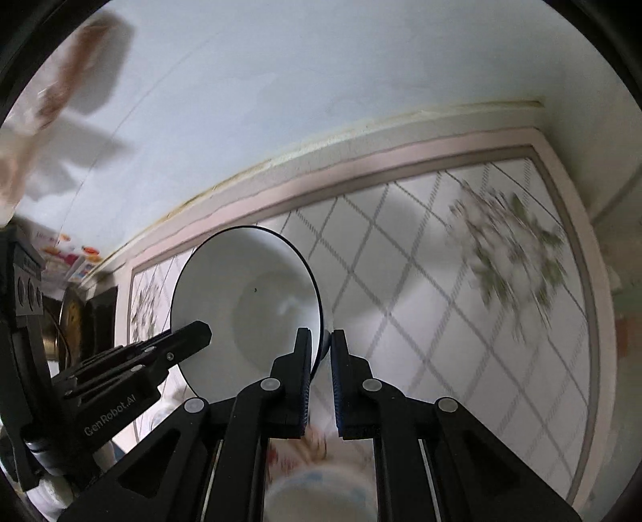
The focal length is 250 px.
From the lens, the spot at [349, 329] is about 25.4 cm away.
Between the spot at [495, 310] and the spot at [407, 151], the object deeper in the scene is the spot at [407, 151].
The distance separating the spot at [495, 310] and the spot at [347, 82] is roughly 27.2 cm.
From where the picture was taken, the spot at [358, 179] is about 29.7 cm away.
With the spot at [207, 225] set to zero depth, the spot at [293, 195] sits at -6.3 cm.
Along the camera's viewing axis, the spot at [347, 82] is 19.8 cm out.
